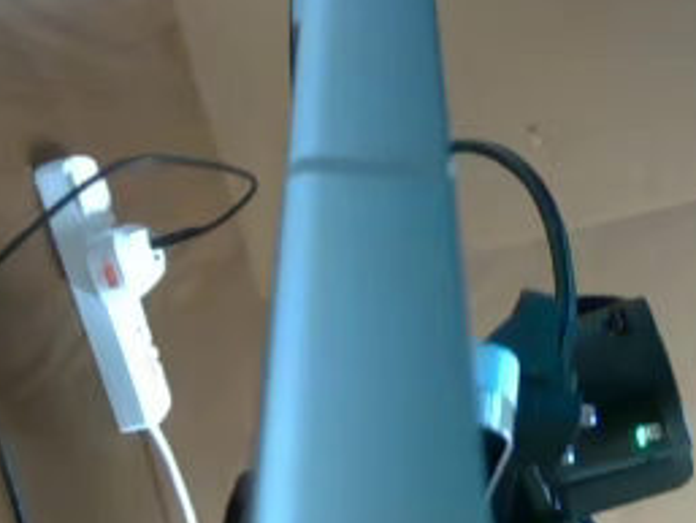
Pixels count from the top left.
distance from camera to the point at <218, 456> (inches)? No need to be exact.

33

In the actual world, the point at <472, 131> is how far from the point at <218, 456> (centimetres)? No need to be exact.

45

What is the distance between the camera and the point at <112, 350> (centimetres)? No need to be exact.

64

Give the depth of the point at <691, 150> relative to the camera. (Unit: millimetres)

950

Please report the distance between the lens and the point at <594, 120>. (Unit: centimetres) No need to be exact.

96

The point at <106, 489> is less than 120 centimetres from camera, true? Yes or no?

yes

